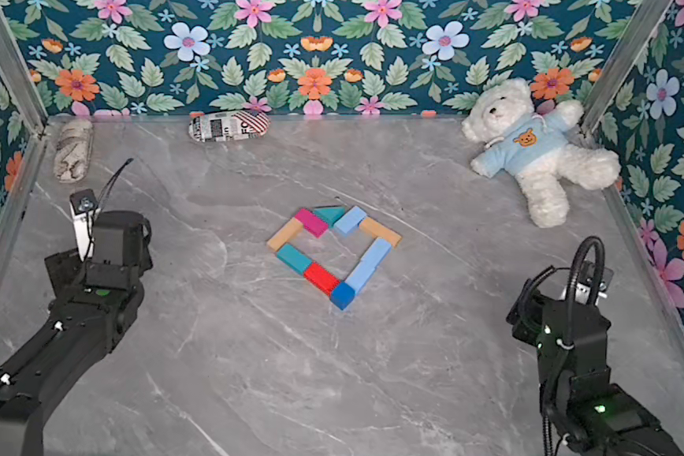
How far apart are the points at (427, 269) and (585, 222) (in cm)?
31.9
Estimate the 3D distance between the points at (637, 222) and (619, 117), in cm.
21.5
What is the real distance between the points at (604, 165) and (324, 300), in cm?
52.7
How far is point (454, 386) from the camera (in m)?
0.873
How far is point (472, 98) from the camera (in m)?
1.224
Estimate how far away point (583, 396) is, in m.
0.647
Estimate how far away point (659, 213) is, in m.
1.045
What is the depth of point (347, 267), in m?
1.000
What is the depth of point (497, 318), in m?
0.944
